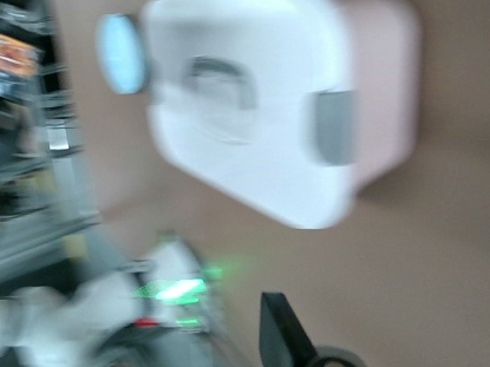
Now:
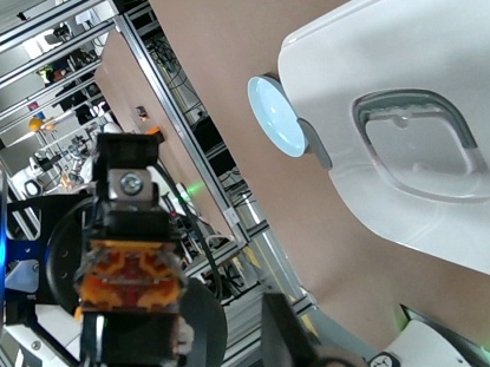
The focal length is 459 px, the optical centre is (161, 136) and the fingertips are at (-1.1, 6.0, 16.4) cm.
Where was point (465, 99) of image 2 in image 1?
[264, 77]
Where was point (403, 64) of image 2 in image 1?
[234, 43]
